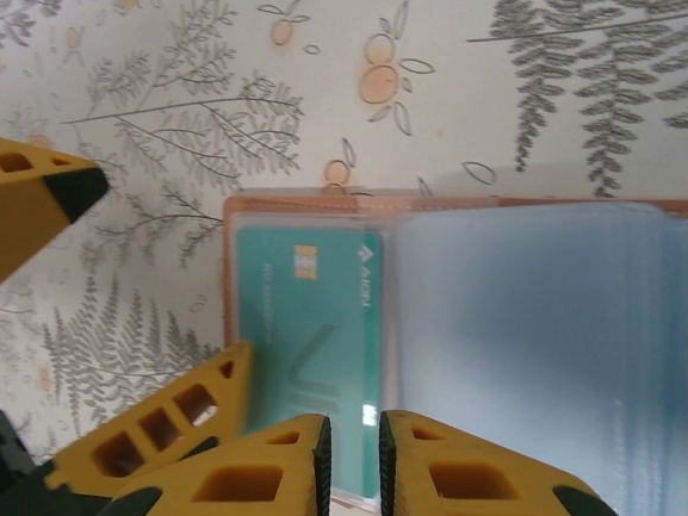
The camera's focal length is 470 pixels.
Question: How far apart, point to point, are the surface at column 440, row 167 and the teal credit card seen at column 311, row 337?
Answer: 6.8 cm or so.

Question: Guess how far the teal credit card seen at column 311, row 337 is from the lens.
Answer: The teal credit card seen at column 311, row 337 sits about 15.4 cm away.

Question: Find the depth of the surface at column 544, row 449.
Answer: 11.8 cm or so.

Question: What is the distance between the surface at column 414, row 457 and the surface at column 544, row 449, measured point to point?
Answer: 6.4 cm or so.

